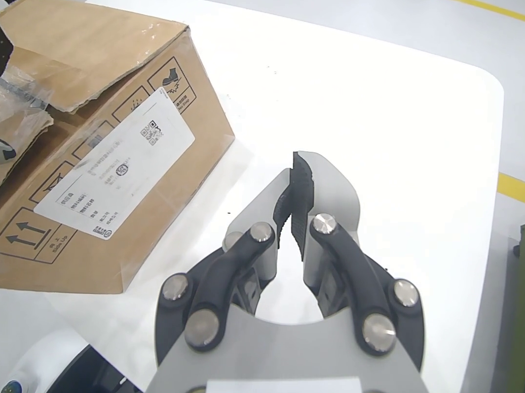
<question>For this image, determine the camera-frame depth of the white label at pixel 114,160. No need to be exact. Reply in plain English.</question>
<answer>About 19 cm from the camera.</answer>
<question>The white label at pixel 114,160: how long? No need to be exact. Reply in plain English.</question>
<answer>I'd guess 13 cm.</answer>
